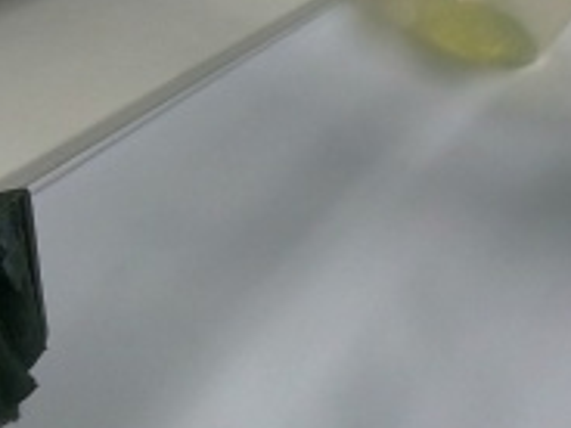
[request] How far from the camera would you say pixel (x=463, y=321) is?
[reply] 9.2 in
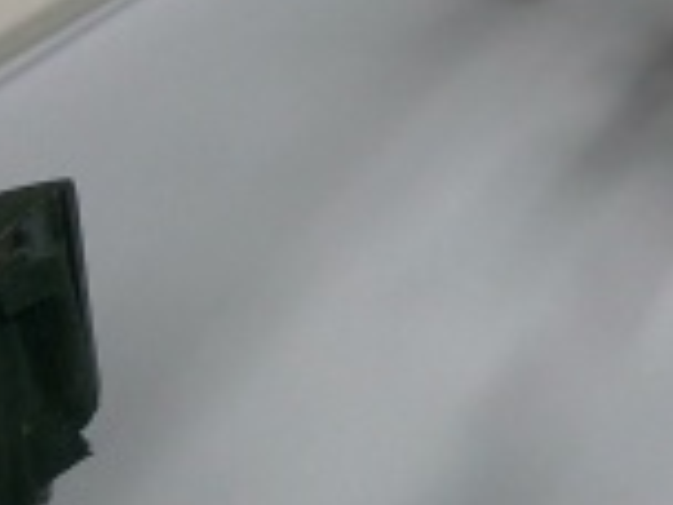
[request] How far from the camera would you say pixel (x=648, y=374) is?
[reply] 8.5 in
